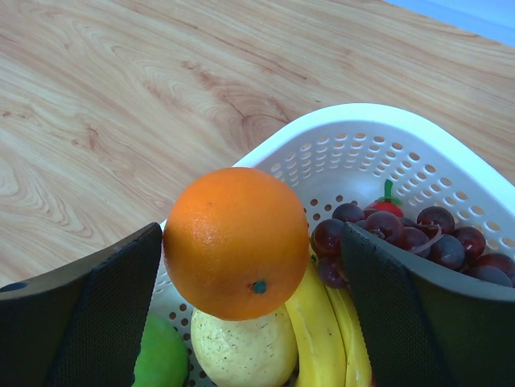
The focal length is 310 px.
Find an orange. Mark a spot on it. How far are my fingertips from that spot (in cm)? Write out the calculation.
Where the fingertips would meet: pixel (251, 234), depth ~ 14.9 cm
Orange: pixel (236, 237), depth ~ 12.7 cm
Ahead = object depth - fingertip depth = 12.7 - 14.9 = -2.2 cm
Right of the fingertips ~ -0.6 cm
Down from the fingertips ~ -0.2 cm
Distance = sqrt(ahead**2 + right**2 + down**2) = sqrt((-2.2)**2 + (-0.6)**2 + (-0.2)**2) = 2.3 cm
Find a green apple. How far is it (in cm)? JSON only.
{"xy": [162, 363], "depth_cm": 20.6}
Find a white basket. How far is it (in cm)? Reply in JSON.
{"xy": [336, 153], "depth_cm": 22.4}
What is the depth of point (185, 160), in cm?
29.2
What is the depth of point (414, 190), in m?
0.217
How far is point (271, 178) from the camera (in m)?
0.151
